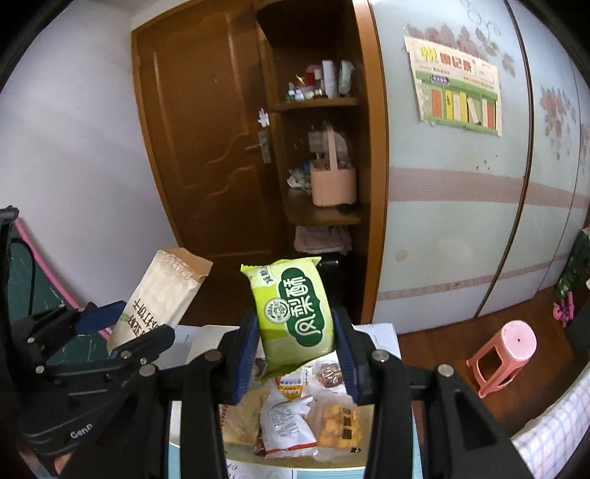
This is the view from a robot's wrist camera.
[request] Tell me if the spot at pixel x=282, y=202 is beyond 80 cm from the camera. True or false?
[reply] true
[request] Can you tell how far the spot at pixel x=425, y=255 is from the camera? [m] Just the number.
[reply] 0.815
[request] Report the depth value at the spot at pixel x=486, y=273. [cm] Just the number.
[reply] 86.0
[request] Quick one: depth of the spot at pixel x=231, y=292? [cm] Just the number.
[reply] 157.2
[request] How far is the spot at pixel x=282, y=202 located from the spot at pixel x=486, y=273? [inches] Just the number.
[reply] 50.3
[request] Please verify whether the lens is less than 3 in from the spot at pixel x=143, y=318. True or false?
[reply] false
